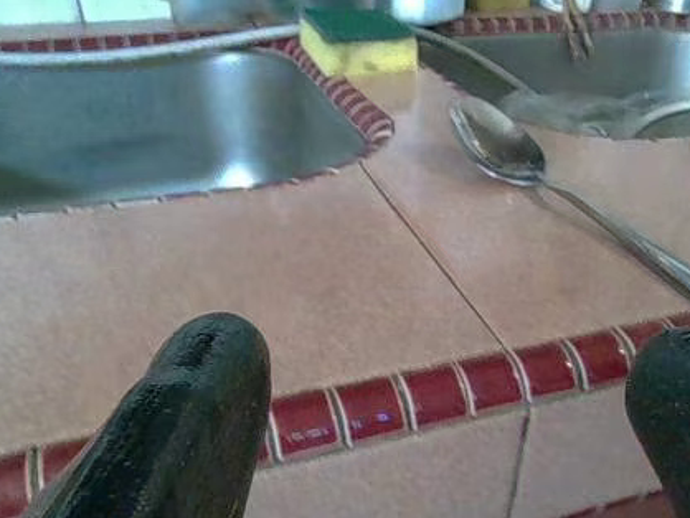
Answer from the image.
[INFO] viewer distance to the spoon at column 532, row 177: 30.9 cm.
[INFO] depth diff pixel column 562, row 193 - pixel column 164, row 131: -30.7 cm.
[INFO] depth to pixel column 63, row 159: 59.7 cm.
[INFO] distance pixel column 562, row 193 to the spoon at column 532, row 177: 1.8 cm.
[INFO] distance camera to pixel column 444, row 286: 23.6 cm.
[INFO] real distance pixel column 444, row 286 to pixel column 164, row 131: 43.2 cm.
